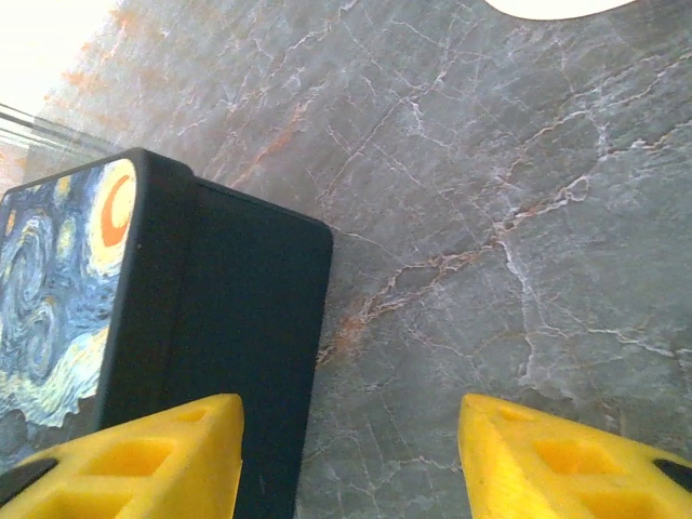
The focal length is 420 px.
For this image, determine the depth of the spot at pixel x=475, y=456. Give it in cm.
8.3
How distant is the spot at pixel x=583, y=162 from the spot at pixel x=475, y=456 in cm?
7.9
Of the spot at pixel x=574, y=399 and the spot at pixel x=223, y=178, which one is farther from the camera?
spot at pixel x=223, y=178
